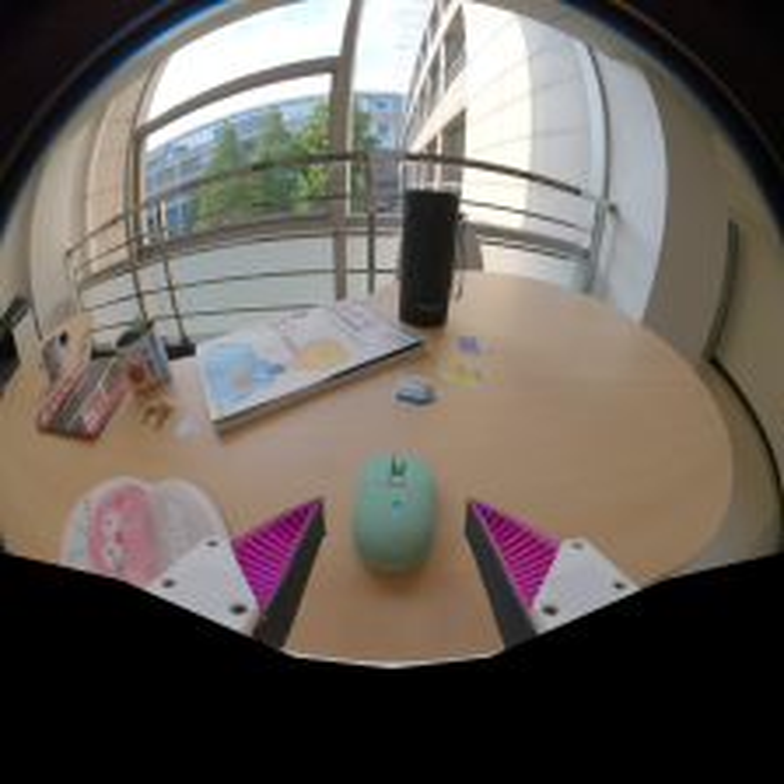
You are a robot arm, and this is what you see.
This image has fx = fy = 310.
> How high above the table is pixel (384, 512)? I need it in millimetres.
It's 34mm up.
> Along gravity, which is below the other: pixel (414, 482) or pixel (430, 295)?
Pixel (414, 482) is lower.
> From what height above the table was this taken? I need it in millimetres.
The camera is at 215mm.
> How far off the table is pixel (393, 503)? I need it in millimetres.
Its height is 35mm.
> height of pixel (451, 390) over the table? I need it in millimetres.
It's 0mm up.
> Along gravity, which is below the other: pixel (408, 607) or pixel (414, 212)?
It's pixel (408, 607).
